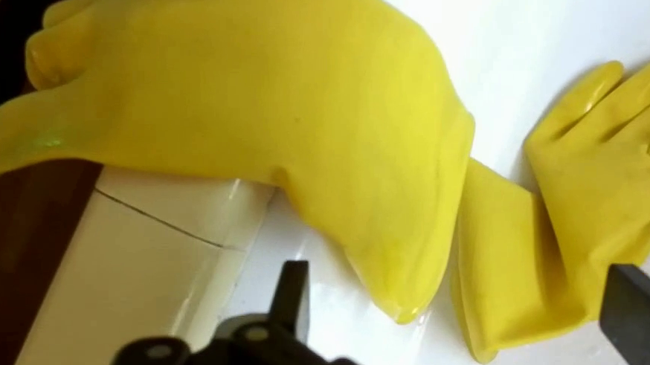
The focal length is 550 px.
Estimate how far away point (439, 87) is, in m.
0.239
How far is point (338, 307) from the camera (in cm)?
34.9
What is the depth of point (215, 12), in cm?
18.2
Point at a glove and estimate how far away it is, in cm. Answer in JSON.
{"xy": [229, 69], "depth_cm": 18.2}
